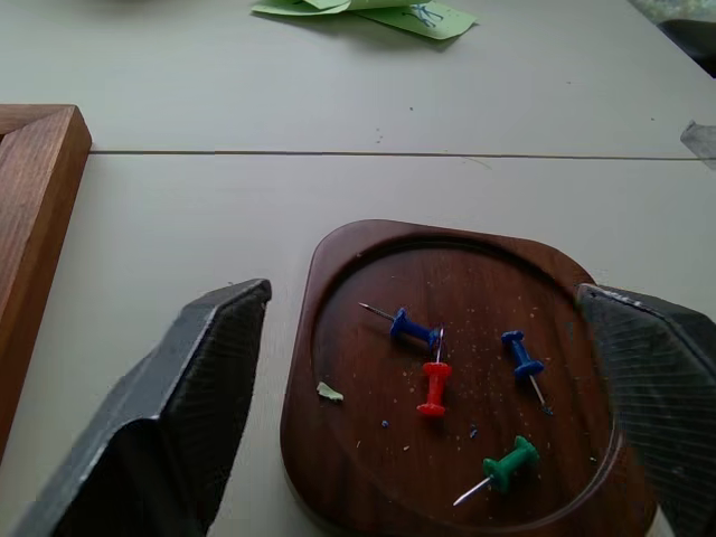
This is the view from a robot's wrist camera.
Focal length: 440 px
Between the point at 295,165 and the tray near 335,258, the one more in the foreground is the tray near 335,258.
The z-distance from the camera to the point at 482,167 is 0.241 m.
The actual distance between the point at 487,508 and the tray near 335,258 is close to 0.102 m.
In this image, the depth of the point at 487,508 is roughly 0.133 m.
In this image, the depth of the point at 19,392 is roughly 0.138 m.
